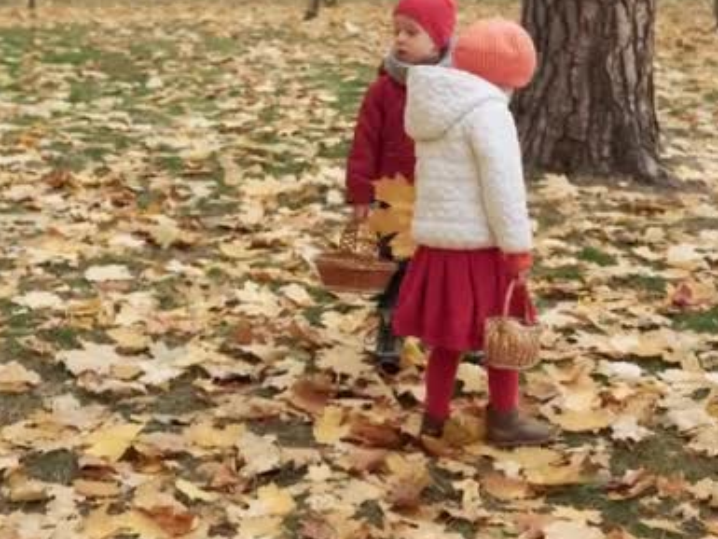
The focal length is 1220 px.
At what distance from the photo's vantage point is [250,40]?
13.7 m

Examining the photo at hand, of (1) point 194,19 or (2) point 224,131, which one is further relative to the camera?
(1) point 194,19

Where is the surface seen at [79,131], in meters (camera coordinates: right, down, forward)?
(-1.91, -0.94, 8.33)

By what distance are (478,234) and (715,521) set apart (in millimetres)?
1028

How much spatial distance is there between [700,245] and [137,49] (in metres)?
8.19

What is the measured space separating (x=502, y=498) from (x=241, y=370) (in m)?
1.26

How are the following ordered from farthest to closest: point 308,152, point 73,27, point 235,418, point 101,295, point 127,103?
point 73,27
point 127,103
point 308,152
point 101,295
point 235,418

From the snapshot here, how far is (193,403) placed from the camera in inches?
161

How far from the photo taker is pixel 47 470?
3.56 m

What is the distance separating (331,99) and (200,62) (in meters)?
2.58

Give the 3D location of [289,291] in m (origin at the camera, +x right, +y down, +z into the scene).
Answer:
(-0.29, 0.09, 5.18)

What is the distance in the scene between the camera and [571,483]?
352 centimetres

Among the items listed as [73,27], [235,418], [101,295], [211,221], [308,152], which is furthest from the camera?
[73,27]

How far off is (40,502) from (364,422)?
1063mm

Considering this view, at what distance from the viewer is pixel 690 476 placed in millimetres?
3607

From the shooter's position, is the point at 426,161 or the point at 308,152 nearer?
the point at 426,161

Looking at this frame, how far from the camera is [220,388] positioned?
4.22 metres

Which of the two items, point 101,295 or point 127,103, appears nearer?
point 101,295

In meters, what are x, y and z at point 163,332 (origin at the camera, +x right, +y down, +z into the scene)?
(-0.75, 0.24, 4.70)

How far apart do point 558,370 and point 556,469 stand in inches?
32.2

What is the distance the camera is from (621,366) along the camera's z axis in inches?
174

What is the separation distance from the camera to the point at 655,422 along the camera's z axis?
397 cm

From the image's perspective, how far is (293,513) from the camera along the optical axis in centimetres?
334
